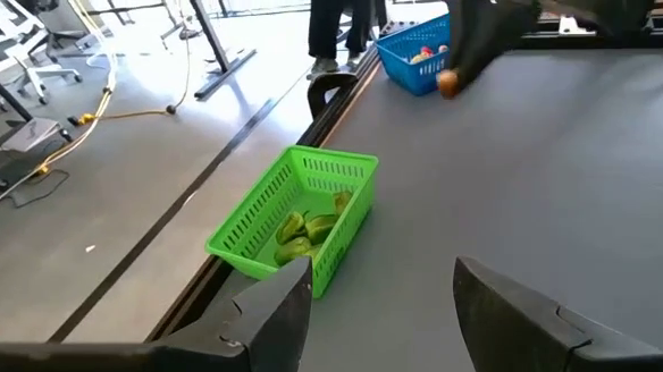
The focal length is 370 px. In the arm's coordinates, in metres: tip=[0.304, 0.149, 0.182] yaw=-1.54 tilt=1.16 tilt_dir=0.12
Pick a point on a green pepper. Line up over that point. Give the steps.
Green pepper: at (290, 230)
Going straight down, the gripper lands: below the image
Offset right in the image ~ -0.110 m
Offset up in the image ~ 0.186 m
Image right, in the arm's axes = (cos(yaw), sin(yaw)) = (cos(-1.54), sin(-1.54)) = (0.031, -1.000)
Image up, in the arm's axes = (-sin(yaw), cos(yaw)) = (1.000, 0.031)
Move = offset right * image right + offset up * image up = -0.110 * (0.031, -1.000) + 0.186 * (1.000, 0.031) = (0.183, 0.116) m
Target = tip + move = (0.304, 0.149) + (0.183, 0.116) = (0.487, 0.265) m
Distance to move = sqrt(0.183**2 + 0.116**2) = 0.217 m
Lined up before moving (within 0.02 m)? 0.217 >= 0.02, so no
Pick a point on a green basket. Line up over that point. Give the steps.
Green basket: at (310, 174)
Going straight down, the gripper lands: below the image
Offset right in the image ~ -0.093 m
Offset up in the image ~ 0.266 m
Image right, in the arm's axes = (cos(yaw), sin(yaw)) = (cos(-1.54), sin(-1.54)) = (0.031, -1.000)
Image up, in the arm's axes = (-sin(yaw), cos(yaw)) = (1.000, 0.031)
Move = offset right * image right + offset up * image up = -0.093 * (0.031, -1.000) + 0.266 * (1.000, 0.031) = (0.263, 0.101) m
Target = tip + move = (0.304, 0.149) + (0.263, 0.101) = (0.567, 0.250) m
Distance to move = sqrt(0.263**2 + 0.101**2) = 0.282 m
Lined up before moving (within 0.02 m)? 0.282 >= 0.02, so no
